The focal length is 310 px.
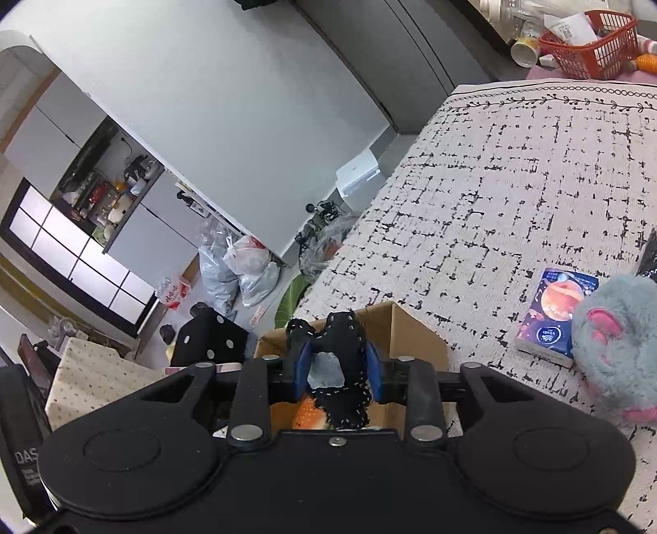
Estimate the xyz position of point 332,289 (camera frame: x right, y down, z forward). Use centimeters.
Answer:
(-0.7, 2.3, 39.0)

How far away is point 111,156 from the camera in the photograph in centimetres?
199.8

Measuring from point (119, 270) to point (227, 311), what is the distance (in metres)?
1.67

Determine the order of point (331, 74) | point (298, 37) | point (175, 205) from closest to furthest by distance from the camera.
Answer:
point (298, 37) < point (331, 74) < point (175, 205)

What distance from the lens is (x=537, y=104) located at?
309 millimetres

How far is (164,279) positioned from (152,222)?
0.45m

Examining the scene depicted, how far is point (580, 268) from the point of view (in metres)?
0.20

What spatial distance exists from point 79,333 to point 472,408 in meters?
3.04

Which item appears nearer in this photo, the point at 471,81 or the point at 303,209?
the point at 471,81

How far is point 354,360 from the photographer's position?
0.13 metres

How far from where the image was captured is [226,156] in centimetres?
112.0

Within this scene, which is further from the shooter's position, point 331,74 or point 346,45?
point 331,74

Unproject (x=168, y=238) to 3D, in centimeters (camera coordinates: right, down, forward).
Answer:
(-130.8, -25.6, 211.9)

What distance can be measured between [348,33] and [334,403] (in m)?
1.43

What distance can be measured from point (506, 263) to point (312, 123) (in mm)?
1235

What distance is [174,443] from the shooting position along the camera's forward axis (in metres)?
0.05

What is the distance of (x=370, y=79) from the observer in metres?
1.27

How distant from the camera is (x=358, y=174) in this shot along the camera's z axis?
121.6 centimetres

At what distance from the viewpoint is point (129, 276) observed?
238.8cm

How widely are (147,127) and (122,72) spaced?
0.28 metres

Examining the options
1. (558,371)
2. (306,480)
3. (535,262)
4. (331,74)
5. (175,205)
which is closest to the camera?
(306,480)

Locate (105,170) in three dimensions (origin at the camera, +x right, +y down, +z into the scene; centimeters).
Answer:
(-202.5, -87.9, 200.5)

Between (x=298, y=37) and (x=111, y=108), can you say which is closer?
(x=111, y=108)
